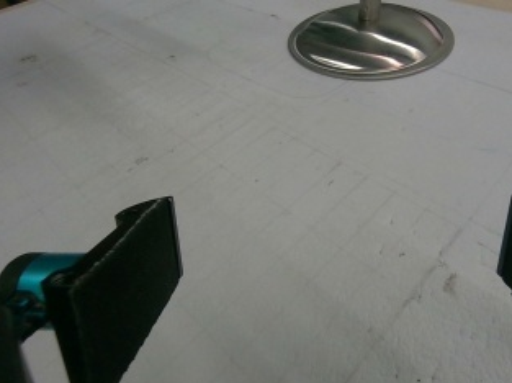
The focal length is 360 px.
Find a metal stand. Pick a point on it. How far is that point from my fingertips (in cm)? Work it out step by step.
Where the fingertips would meet: at (328, 223), depth ≈ 11.2 cm
Metal stand: at (368, 40), depth ≈ 30.4 cm
Forward = object depth − fingertip depth = 30.4 − 11.2 = 19.2 cm
Right of the fingertips ≈ 5.1 cm
Down from the fingertips ≈ -14.3 cm
Straight-line distance = √(forward² + right² + down²) = √(19.2² + 5.1² + (-14.3)²) = 24.5 cm
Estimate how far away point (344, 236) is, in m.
0.183
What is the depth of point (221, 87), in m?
0.286
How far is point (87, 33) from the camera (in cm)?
38.3
